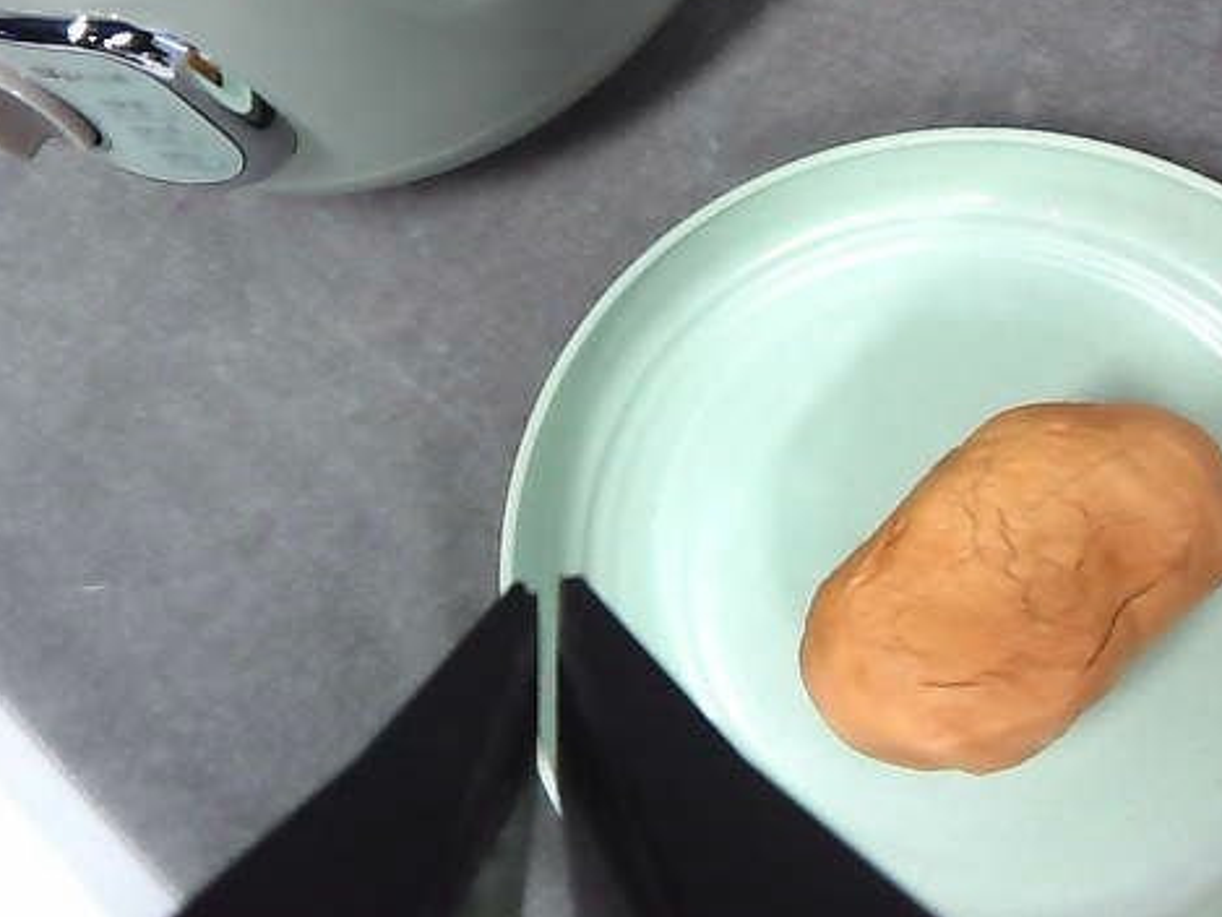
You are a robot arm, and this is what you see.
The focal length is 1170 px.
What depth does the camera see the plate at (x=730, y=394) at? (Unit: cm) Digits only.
29.6
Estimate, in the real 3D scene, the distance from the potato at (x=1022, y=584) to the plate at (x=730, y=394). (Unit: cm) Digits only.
9.6
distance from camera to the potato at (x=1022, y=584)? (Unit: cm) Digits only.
21.4
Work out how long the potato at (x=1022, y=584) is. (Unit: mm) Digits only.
88
